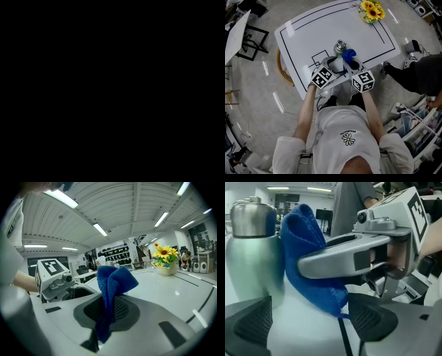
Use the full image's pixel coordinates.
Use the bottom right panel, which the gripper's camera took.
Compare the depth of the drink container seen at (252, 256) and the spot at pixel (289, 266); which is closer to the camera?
drink container seen at (252, 256)
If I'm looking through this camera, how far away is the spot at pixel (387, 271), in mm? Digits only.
144
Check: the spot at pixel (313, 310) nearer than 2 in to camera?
No
